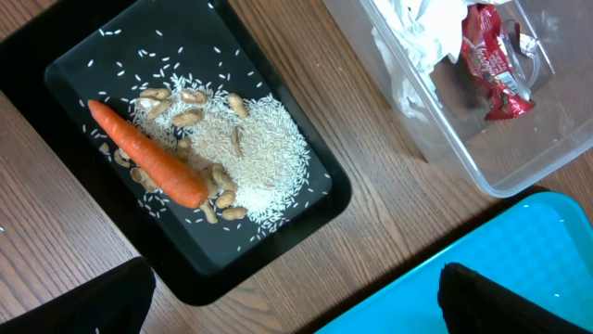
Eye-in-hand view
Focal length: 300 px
What's the end-effector-frame vertical offset between the gripper's line and the black tray at pixel (200,281)?
A) 16 centimetres up
B) 16 centimetres down
B)
How far ahead, along the approach direction, is the red wrapper from the gripper fingers?
A) 20 centimetres
B) 40 centimetres
A)
Along the gripper's forward direction, how far do the fingertips have left to the black tray at pixel (200,281)?
A) 15 centimetres
B) 9 centimetres
A)
Distance the end effector must still advance to come level with the carrot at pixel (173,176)?
A) 16 centimetres
B) 11 centimetres
A)
In the wrist camera image, what side-to-side and up-down translation aligns the tool tip with the red wrapper?
A) 16 centimetres right; 5 centimetres up
B) 16 centimetres left; 5 centimetres up
C) 16 centimetres left; 5 centimetres down
D) 16 centimetres right; 5 centimetres down
A)
